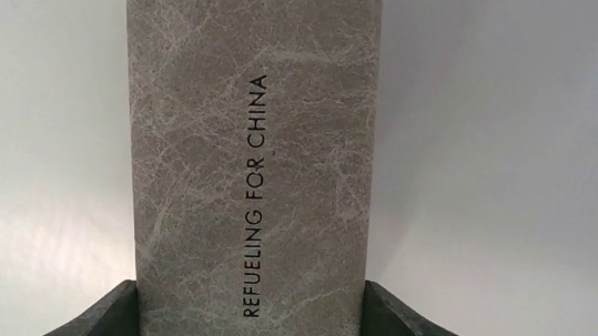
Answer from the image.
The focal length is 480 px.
[request] How far ahead of the fingertips, along the approach axis, is the grey case near [256, 169] (mm)? Roughly is fine.
[reply] 14 mm
